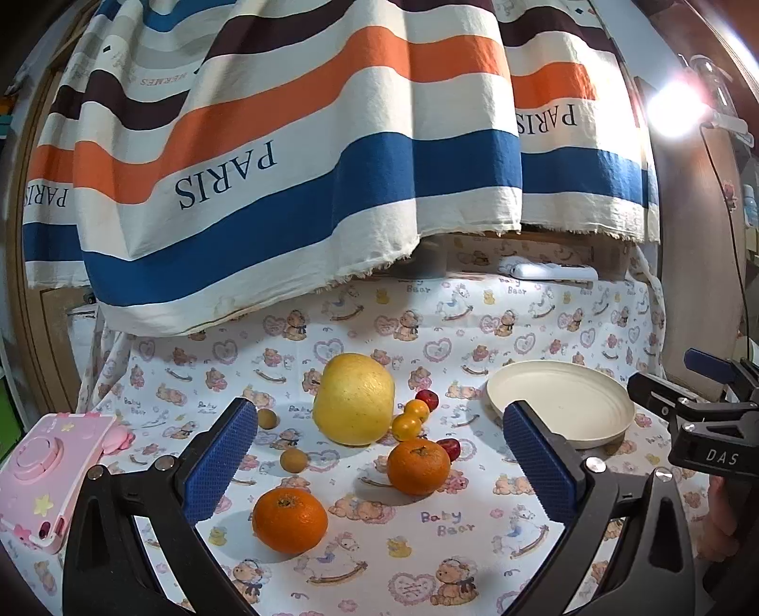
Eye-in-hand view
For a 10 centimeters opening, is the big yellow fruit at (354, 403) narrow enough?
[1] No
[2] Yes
2
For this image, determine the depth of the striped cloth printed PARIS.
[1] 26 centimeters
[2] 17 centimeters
1
